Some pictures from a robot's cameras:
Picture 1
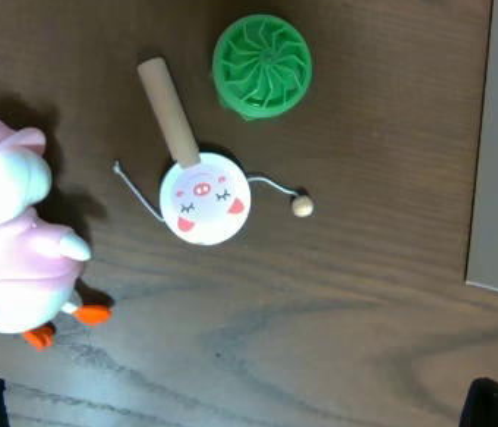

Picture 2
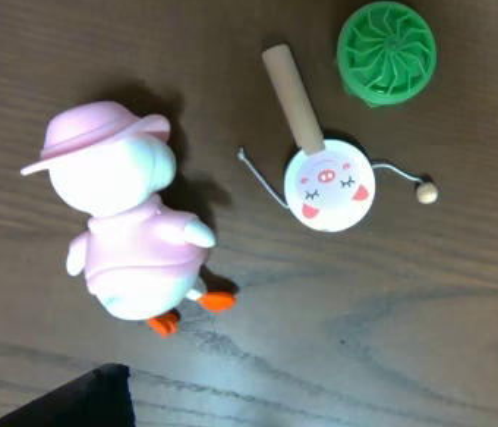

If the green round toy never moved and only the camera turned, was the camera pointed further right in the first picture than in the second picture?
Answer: Yes
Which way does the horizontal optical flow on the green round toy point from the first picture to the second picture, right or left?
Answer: Right
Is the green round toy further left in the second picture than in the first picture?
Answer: No
